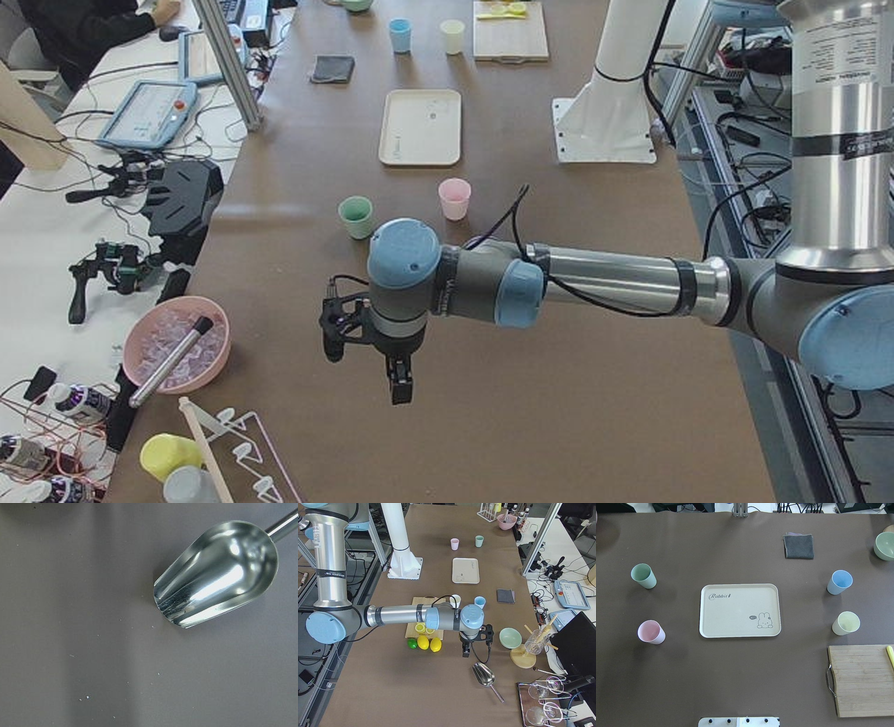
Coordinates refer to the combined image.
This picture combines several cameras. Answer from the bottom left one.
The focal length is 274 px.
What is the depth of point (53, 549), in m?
0.39
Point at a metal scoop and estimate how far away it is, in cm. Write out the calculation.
Position in the image: (216, 574)
Edge pixels: (217, 525), (252, 601)
Size in the image = √((252 - 217)² + (601 - 525)²) = 84 px
True size ≈ 10.0 cm
Distance from the camera = focal length · true size / size in the image = 274 · 10.0 / 84 = 32.6 cm
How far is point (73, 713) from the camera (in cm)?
37.9
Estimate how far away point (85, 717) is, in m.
0.38
